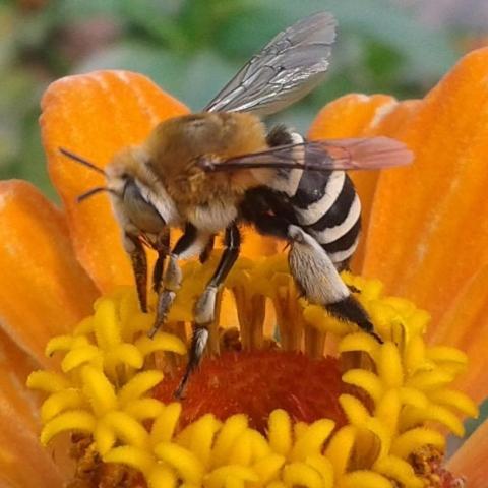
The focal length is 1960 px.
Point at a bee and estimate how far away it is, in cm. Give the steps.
Pixel: (247, 186)
Opposite edges: (140, 293), (336, 24)
Span in pixels = √((336 − 140)² + (293 − 24)²) = 333 px
True span ≈ 1.5 cm
Depth = focal length × true span ÷ span in pixels = 1960 × 1.5 ÷ 333 = 8.8 cm
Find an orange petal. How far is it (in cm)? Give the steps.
Pixel: (98, 138)
Opposite edges: (96, 283), (104, 71)
Span in pixels = √((104 − 96)² + (283 − 71)²) = 212 px
True span ≈ 1.0 cm
Depth = focal length × true span ÷ span in pixels = 1960 × 1.0 ÷ 212 = 9.2 cm
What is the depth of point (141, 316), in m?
0.089
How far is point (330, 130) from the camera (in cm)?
9.9
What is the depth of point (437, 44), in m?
0.125
